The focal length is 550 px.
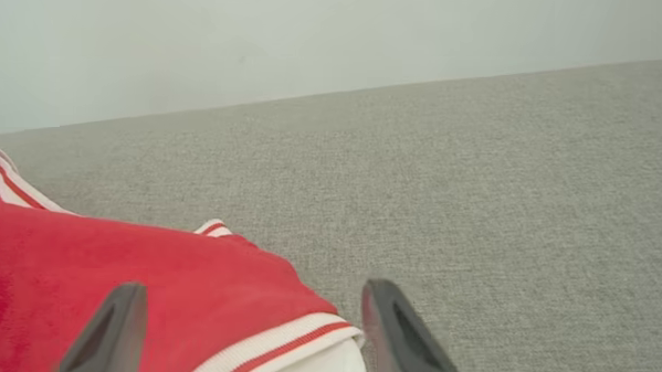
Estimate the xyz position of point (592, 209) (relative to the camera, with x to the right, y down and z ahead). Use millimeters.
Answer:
(114, 11, 250)

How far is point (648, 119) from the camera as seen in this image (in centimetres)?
33.0

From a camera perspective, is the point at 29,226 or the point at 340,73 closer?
the point at 29,226

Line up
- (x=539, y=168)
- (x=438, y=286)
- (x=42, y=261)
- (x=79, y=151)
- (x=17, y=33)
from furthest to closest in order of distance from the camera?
(x=17, y=33) → (x=79, y=151) → (x=539, y=168) → (x=438, y=286) → (x=42, y=261)

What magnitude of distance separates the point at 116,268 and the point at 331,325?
84 mm

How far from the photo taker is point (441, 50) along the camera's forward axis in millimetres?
590

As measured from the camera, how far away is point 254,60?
23.40 inches

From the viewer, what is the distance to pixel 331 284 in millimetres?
215

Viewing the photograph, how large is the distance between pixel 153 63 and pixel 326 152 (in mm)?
354

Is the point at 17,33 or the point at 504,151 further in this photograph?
the point at 17,33

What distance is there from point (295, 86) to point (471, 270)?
0.423 meters

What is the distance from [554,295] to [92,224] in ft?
0.581

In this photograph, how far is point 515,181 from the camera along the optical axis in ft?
0.901

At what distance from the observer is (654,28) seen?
0.577 m

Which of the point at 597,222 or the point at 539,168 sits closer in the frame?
the point at 597,222

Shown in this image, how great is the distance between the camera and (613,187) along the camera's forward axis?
0.263m

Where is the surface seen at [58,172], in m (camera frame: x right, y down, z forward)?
(-0.172, -0.010, 0.332)

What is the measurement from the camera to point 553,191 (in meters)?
0.263

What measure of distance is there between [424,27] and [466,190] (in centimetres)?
34.9

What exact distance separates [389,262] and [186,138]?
0.650ft

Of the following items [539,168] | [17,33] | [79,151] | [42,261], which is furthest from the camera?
[17,33]

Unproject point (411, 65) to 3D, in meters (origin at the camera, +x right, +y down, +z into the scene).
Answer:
(0.081, -0.121, 0.596)

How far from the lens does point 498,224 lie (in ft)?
0.798
